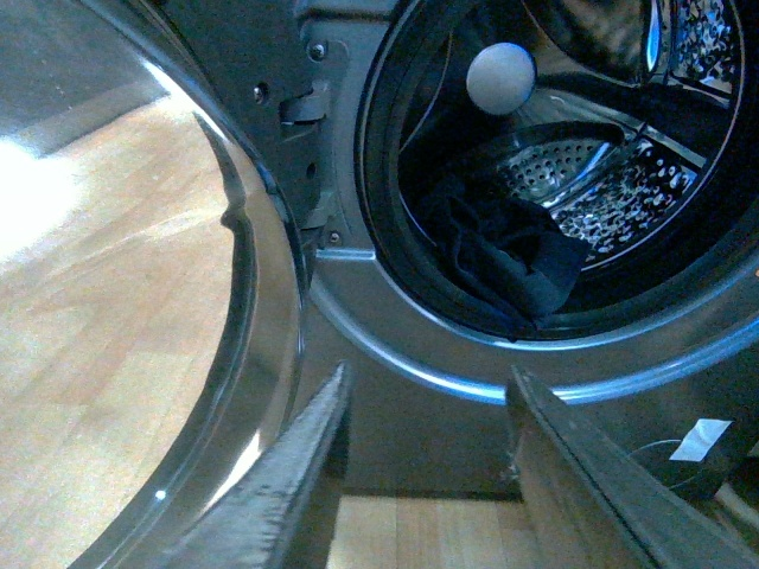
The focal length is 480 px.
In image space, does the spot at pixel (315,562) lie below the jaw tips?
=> yes
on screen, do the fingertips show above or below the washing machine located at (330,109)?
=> below
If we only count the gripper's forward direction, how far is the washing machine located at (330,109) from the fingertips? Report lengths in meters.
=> approximately 0.287 m
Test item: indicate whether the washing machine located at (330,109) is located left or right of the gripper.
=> left
